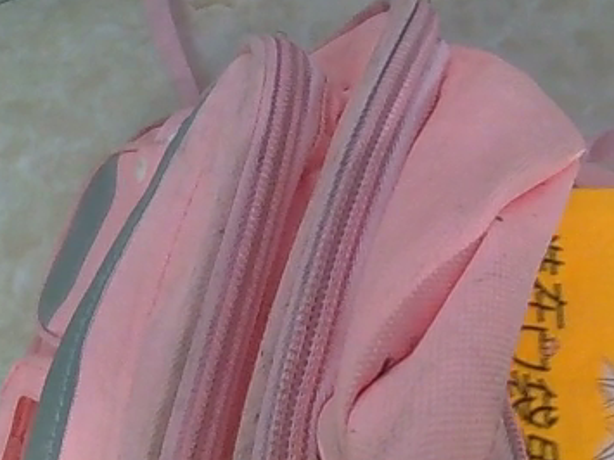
1. please estimate depth for the point at (158,68)
In inches, please.
20.2
2. Is the camera more than 9 inches away from the point at (26,161)?
yes
3. What's the z-distance of the point at (30,177) from the camera, in inches?
20.4
4. Depth to the point at (54,248), please. In inches, please.
19.6
5. Could you work out the distance between the point at (26,161) and the point at (2,217), in inches?
1.7
6. Please tell me the depth of the point at (588,317) as seen from the camera. In inches, please.
7.3
7. distance camera the point at (2,217)
In inches, please.
20.3
